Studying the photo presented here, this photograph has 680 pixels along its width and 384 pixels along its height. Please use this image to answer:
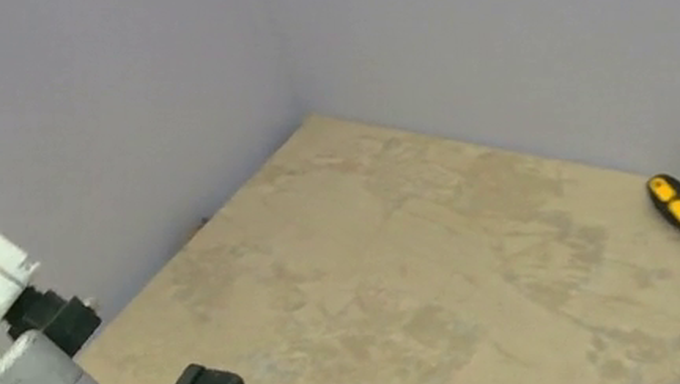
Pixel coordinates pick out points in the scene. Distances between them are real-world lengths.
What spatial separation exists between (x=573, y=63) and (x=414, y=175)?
21.4 cm

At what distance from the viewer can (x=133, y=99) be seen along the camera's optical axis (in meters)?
0.77

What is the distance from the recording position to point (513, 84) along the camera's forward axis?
2.308 ft

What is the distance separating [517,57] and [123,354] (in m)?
0.51

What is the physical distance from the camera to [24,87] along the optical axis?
0.67 metres

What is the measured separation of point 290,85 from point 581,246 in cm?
46.6

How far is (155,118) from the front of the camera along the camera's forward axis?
793mm

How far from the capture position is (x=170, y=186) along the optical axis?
827 mm

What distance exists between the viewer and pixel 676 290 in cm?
56.7

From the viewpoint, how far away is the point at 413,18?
0.73m

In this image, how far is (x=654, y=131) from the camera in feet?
2.09

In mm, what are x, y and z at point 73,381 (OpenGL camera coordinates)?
(-54, -38, -131)

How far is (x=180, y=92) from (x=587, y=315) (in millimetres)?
512

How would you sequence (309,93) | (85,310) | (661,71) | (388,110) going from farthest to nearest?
(309,93) → (388,110) → (661,71) → (85,310)

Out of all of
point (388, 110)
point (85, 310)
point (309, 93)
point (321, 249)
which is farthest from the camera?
point (309, 93)

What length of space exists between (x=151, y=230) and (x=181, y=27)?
24.2cm

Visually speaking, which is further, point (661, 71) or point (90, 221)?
point (90, 221)

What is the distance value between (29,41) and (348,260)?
388mm

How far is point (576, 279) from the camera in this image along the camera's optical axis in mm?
607

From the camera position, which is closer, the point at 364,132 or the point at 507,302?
the point at 507,302

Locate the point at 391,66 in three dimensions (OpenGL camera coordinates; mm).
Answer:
(57, 141, -798)

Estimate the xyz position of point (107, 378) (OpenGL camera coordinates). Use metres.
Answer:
(-0.248, -0.198, -0.701)

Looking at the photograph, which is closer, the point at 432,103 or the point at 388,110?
the point at 432,103
